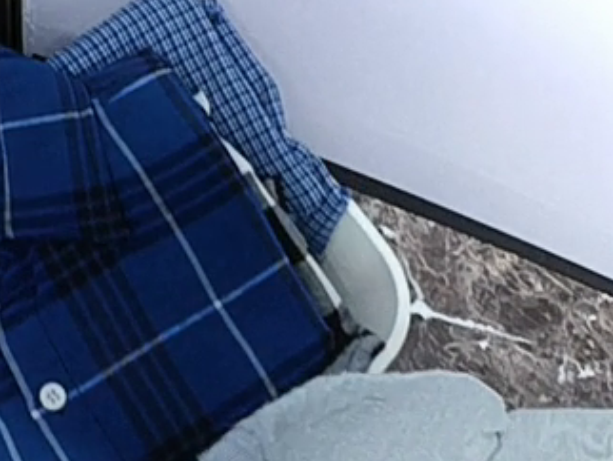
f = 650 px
- the point at (612,130) camera range: 464 millimetres
- distance camera to the point at (92,174): 322 millimetres
- the point at (568,58) distance from viewpoint: 425 millimetres
- distance the point at (568,58) to the point at (612,130): 77 millimetres
- the point at (448,191) observed depth: 558 millimetres
